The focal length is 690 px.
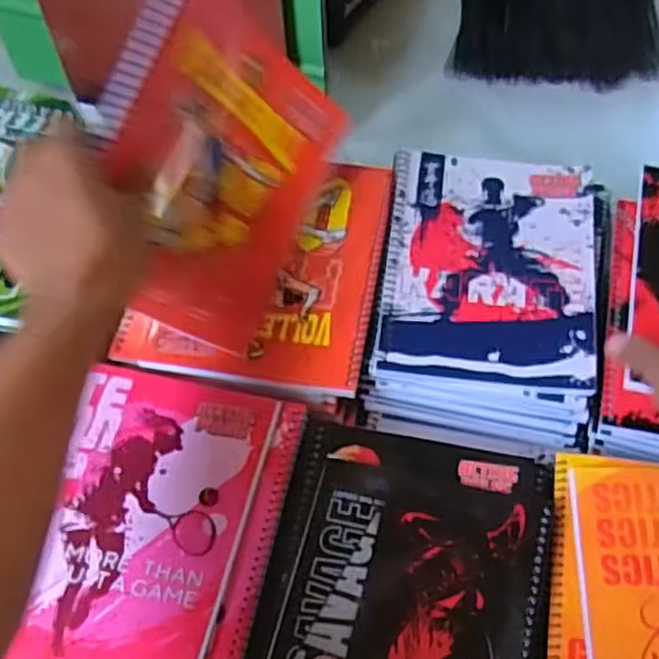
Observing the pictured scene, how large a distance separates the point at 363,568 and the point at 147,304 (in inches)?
8.67

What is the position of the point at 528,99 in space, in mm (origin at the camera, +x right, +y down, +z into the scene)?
(189, -205, 695)

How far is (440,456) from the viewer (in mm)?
431

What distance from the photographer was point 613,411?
440mm

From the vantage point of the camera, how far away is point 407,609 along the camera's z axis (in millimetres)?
371

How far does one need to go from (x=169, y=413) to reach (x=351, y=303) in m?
0.15

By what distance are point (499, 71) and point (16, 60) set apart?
1.391 ft

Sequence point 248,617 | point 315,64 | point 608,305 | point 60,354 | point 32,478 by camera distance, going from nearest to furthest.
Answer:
point 32,478 → point 60,354 → point 248,617 → point 608,305 → point 315,64

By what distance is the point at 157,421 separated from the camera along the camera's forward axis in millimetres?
452

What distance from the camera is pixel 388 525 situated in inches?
15.82

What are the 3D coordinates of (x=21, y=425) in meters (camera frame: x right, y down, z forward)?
(-0.135, 0.045, 0.315)

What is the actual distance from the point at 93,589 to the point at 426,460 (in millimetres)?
214

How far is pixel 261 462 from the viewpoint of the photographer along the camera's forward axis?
0.44m

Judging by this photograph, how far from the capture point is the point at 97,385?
1.532 feet

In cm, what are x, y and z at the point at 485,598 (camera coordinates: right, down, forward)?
(9.1, 15.7, 37.3)

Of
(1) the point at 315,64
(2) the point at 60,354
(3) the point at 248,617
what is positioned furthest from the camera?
(1) the point at 315,64

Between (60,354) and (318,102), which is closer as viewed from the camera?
(60,354)

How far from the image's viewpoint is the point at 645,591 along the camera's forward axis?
0.37 m

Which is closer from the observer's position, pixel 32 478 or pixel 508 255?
pixel 32 478

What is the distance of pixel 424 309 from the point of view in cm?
48.4

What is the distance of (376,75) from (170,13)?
1.025ft

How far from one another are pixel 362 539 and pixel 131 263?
20.2cm
